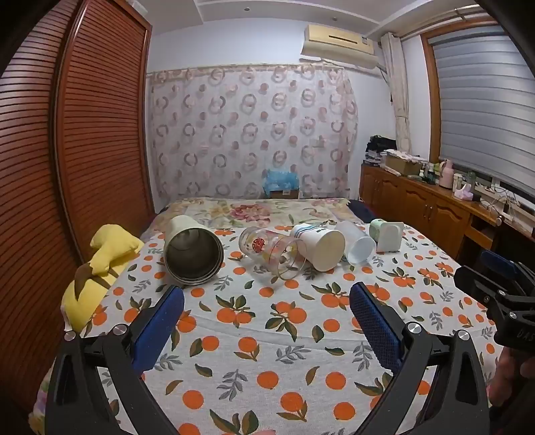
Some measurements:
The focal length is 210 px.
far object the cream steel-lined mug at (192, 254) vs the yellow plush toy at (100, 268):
yellow plush toy
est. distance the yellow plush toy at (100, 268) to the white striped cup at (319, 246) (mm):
534
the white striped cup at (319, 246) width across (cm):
6
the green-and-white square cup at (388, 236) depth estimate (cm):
37
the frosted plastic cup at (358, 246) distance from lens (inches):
13
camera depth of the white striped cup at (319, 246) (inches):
12
